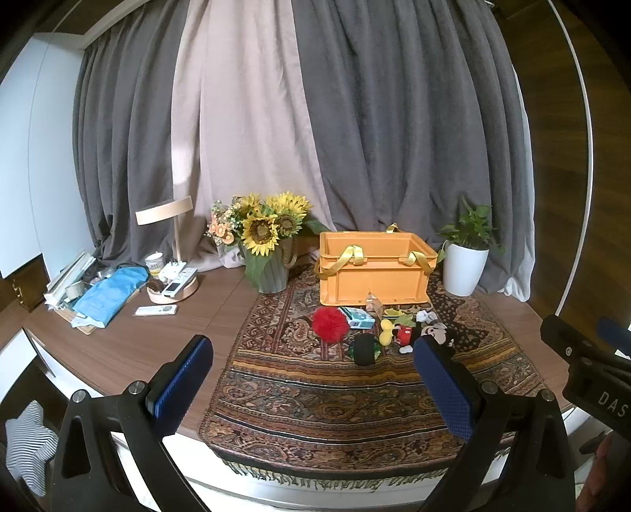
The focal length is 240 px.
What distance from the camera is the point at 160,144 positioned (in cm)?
64.5

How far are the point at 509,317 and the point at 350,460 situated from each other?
1.885 feet

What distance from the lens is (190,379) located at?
8.1 centimetres

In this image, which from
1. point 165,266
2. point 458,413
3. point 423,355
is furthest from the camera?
point 165,266

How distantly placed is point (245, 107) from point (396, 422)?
2.764 ft

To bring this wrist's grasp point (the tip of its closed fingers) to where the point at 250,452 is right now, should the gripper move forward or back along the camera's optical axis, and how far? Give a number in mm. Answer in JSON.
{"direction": "forward", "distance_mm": 137}

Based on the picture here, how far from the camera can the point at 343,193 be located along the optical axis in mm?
710

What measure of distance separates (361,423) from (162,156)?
0.946 metres

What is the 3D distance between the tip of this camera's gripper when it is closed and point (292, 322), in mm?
439

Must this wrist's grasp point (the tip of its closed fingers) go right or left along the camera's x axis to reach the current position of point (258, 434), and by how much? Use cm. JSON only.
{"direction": "left", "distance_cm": 8.2}

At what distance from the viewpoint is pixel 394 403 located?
336 millimetres

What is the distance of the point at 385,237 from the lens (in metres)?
0.700

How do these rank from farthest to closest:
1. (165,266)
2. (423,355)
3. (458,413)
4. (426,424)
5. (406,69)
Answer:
(165,266), (406,69), (426,424), (423,355), (458,413)

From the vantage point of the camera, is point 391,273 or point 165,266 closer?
point 391,273

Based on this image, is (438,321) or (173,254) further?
(173,254)

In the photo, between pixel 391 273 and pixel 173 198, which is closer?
pixel 391 273

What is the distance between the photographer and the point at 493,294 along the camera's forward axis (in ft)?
2.019

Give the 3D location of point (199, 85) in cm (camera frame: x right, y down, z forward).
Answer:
(-36.1, -58.4, 54.7)

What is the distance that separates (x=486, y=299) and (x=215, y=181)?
0.910 m

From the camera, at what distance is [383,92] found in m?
0.540

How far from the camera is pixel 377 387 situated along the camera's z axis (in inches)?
14.78

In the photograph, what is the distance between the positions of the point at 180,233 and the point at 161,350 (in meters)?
0.461

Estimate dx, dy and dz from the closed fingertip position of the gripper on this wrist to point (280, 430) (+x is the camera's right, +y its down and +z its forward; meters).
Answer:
(-0.049, 0.213, 0.175)

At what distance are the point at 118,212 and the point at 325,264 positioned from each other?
2.812ft

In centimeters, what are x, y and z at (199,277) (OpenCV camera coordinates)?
(-39.7, 3.5, 78.4)

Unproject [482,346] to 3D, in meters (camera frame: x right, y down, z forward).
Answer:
(0.383, 0.179, 0.427)

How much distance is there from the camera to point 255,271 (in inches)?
21.85
